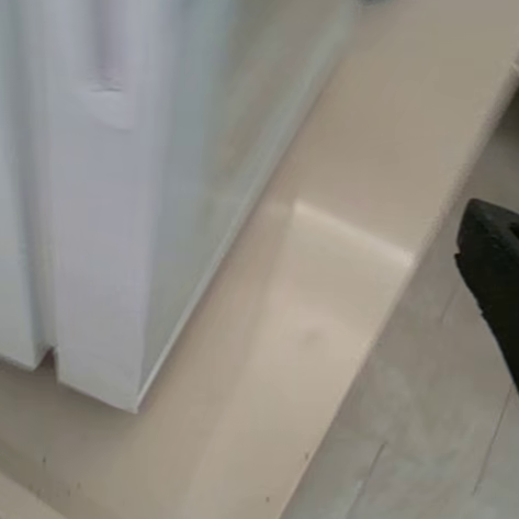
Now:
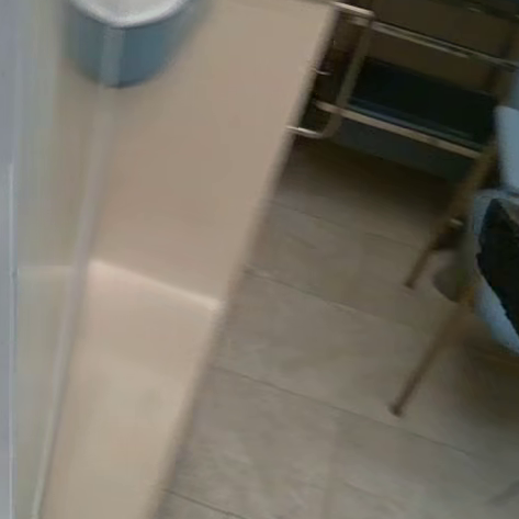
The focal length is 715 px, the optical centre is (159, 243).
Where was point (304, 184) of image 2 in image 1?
[517, 140]
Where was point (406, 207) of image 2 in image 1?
out of view
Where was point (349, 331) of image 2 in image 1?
out of view
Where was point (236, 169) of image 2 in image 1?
[469, 85]
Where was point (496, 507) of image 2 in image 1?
out of view
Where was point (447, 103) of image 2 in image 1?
out of view
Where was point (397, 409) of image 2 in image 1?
out of view
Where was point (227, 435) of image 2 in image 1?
[394, 370]
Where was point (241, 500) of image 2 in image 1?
[400, 433]
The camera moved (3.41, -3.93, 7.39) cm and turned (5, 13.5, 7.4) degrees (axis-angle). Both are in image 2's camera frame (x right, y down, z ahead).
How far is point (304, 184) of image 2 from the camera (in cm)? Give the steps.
Match in image 1: (517, 140)
Lens distortion: small
With the camera's turn undone = (517, 140) rotated by (-5, -13.5, -7.4) degrees = (313, 178)
Parallax in x = 313 - 304 = 9 px, too small to triangulate
Depth ≈ 215.3 cm
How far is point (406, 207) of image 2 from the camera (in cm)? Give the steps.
Match in image 1: out of view, so can't triangulate
Depth ≈ 216.5 cm
